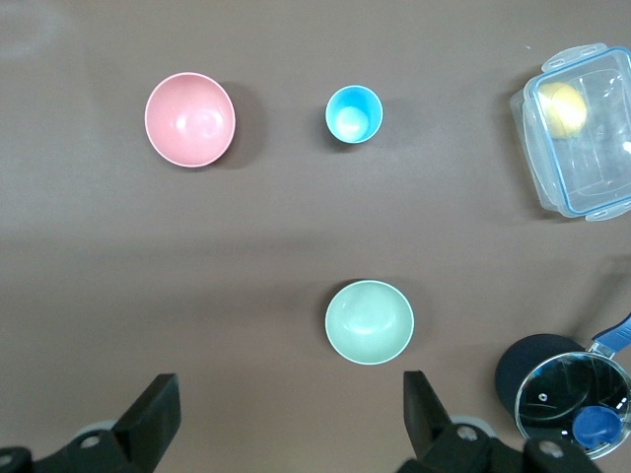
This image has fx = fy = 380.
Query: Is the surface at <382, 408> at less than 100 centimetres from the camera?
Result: yes
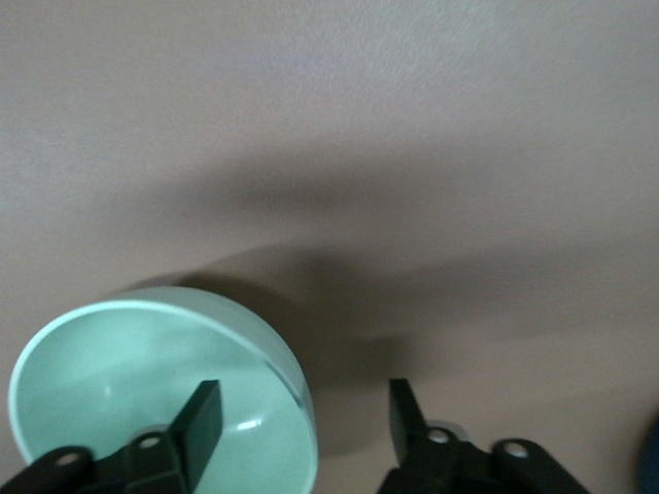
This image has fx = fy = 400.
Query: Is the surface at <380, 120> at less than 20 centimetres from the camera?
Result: yes
